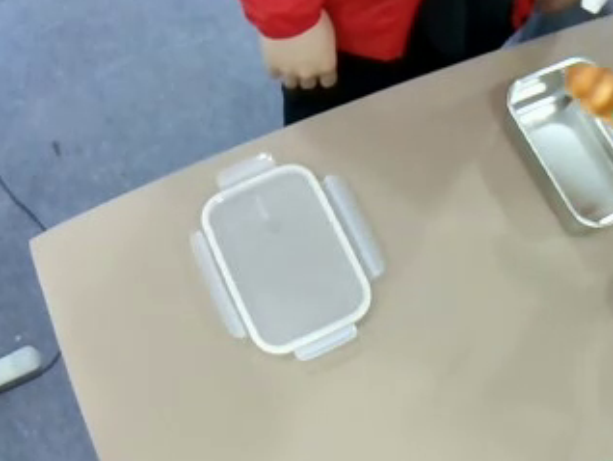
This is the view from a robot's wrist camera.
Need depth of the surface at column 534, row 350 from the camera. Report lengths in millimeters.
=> Around 675 mm
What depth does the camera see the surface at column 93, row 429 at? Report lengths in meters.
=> Around 0.669 m
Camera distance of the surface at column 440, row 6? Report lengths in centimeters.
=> Around 75.4 cm
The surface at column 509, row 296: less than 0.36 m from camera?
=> No
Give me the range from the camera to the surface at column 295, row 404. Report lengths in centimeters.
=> Around 66.9 cm
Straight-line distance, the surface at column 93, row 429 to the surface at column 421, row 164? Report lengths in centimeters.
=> Around 44.3 cm
